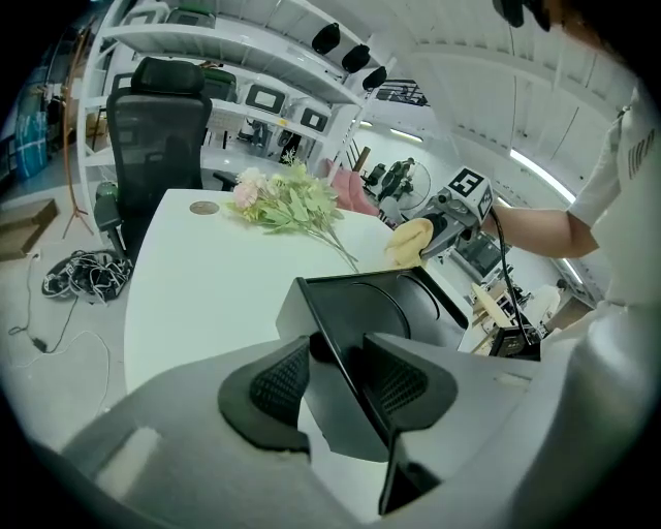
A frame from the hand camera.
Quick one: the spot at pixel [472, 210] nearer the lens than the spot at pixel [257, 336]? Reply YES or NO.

NO

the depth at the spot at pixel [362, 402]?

7.1 centimetres

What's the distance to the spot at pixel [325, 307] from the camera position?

11.3 centimetres

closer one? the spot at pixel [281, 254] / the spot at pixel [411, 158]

the spot at pixel [281, 254]

